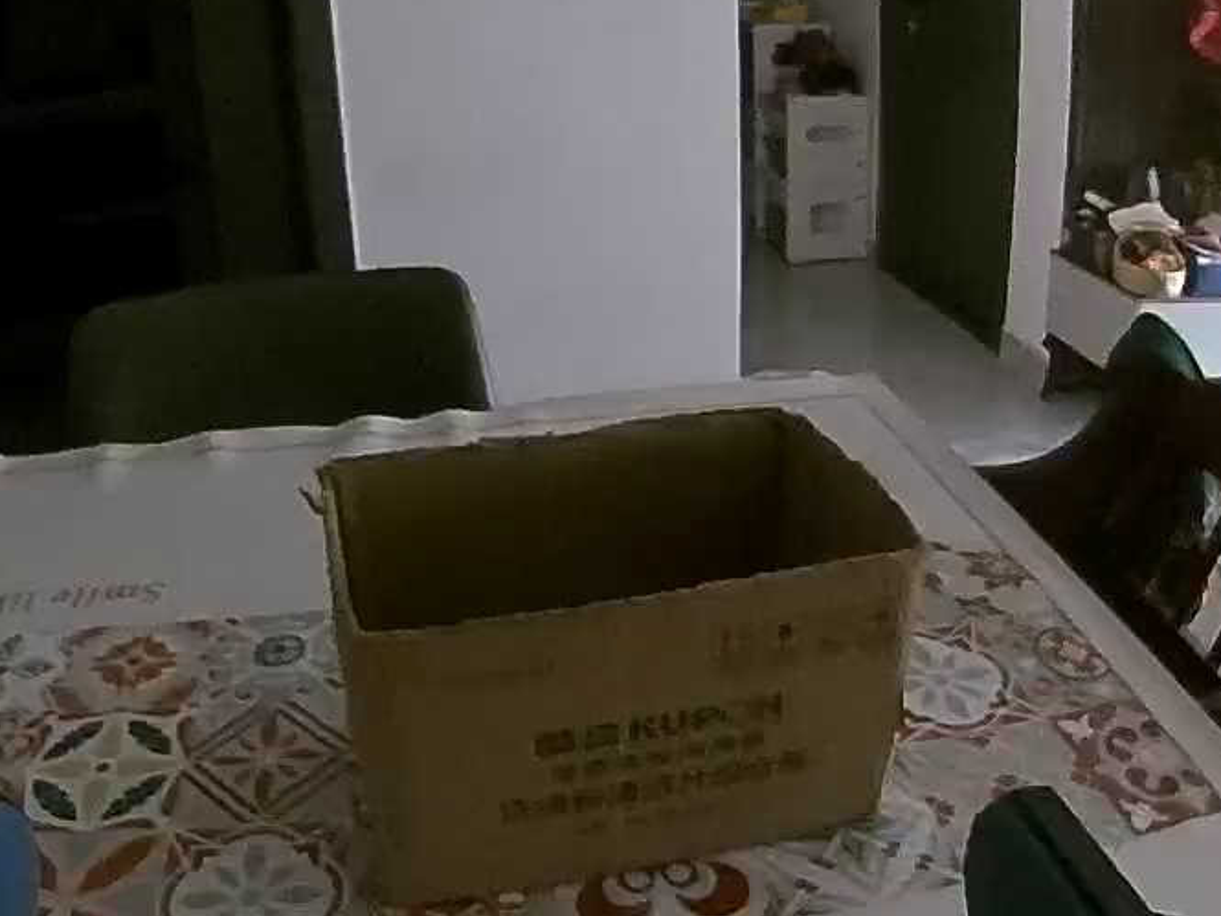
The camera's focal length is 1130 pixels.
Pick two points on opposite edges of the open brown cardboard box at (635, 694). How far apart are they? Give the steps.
True size ≈ 20.8 cm
Opposite edges: (602, 419), (656, 868)
Apparent size = √((656 - 602)² + (868 - 419)²) = 452 px
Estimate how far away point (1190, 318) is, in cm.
218.6
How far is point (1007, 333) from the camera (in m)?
2.90
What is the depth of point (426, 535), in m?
0.54
